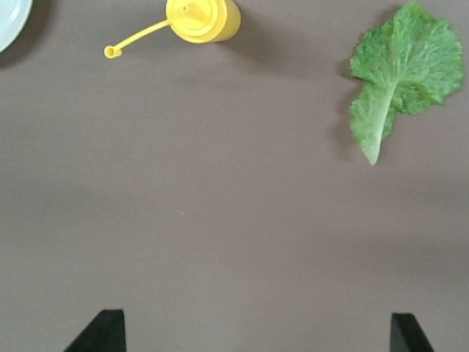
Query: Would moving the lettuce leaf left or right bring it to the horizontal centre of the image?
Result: left
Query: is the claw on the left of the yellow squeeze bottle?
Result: nope
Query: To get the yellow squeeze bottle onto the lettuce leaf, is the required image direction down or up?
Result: down
